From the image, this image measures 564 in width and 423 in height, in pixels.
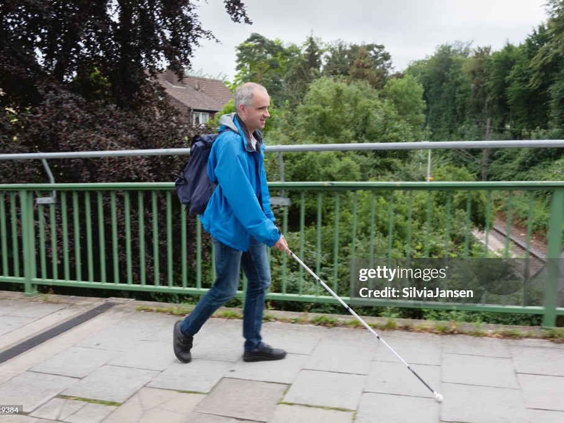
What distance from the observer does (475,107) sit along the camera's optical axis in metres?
75.7

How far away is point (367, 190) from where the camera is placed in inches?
173

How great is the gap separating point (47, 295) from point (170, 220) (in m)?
1.65

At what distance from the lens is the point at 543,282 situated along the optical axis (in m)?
4.09

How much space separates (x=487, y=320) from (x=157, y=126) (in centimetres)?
544

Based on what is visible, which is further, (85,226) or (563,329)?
(85,226)

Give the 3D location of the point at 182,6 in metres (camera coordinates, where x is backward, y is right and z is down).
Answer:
(-8.93, -1.72, -3.53)

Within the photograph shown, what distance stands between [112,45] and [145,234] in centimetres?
395

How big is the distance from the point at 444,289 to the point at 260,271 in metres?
1.68

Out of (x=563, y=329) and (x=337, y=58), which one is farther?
(x=337, y=58)

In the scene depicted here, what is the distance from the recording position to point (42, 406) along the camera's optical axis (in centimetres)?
312

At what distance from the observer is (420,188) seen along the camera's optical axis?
417 centimetres

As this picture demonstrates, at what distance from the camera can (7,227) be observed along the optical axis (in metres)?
5.96

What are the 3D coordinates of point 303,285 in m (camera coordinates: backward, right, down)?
(-5.46, 0.23, 0.78)

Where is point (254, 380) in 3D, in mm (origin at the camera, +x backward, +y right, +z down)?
(-3381, -178, 1102)

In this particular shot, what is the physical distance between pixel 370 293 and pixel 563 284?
1535 mm

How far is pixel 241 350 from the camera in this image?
3.90m

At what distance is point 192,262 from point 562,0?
169ft

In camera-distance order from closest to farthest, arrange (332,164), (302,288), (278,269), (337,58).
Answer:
(302,288)
(278,269)
(332,164)
(337,58)

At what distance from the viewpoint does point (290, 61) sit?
232 ft

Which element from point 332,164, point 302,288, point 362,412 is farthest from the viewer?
point 332,164

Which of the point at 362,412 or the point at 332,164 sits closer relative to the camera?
the point at 362,412

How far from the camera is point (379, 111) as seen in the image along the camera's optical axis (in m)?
29.0
